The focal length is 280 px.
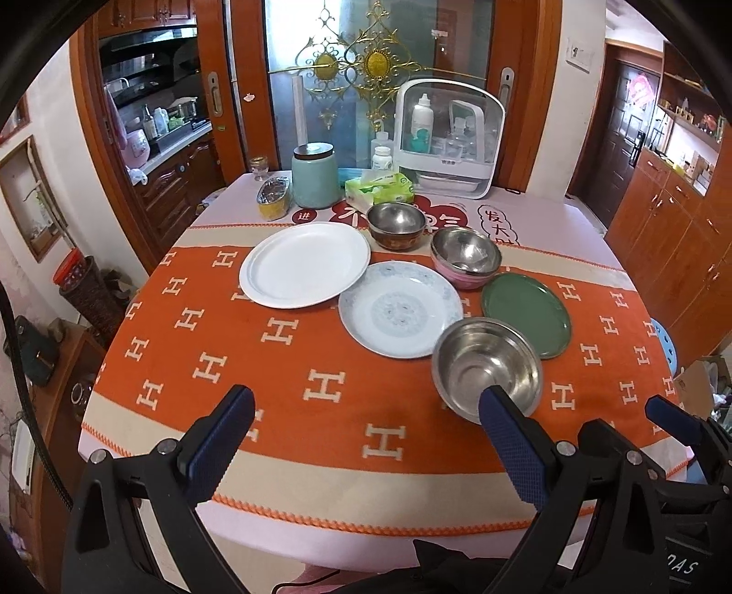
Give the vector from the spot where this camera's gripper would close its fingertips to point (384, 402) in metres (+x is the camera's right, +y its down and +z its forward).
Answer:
(0.025, 0.080, 0.205)

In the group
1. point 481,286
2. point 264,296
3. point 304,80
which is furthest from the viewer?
point 304,80

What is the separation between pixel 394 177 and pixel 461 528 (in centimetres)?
65.7

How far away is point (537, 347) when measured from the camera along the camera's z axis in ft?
1.213

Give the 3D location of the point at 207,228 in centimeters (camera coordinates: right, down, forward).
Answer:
(-37.4, -19.7, 57.9)

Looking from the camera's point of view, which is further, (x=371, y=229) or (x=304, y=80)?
(x=304, y=80)

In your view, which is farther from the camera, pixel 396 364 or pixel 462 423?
pixel 396 364

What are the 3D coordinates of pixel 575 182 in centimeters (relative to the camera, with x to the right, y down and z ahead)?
(249.3, -150.7, 235.8)

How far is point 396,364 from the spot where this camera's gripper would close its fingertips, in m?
0.245

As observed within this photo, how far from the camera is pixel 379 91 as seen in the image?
0.587 m

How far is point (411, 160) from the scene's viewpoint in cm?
58.9

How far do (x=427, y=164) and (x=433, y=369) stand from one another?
501 mm

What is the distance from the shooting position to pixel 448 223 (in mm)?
584

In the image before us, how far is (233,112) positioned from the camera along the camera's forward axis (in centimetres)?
64.1

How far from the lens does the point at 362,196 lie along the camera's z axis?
561 millimetres

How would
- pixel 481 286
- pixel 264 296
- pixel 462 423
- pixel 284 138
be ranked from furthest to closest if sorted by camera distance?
pixel 284 138 > pixel 481 286 > pixel 264 296 > pixel 462 423

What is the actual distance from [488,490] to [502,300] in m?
0.296

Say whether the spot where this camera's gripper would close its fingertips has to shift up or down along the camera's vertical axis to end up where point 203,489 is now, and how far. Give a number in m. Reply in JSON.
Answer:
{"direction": "down", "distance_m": 0.020}

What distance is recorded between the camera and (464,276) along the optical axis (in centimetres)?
39.9

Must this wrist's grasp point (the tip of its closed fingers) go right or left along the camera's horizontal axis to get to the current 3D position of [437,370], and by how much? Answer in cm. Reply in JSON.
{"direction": "right", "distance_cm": 8.4}

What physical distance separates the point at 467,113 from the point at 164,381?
802mm

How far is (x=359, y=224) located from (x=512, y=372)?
412mm

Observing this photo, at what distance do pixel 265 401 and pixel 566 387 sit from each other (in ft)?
1.417

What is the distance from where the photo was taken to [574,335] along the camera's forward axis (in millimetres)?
393

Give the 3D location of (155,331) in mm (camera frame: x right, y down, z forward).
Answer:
(-364, 37, 392)

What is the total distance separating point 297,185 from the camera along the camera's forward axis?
0.569 metres

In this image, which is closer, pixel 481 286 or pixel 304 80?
pixel 481 286
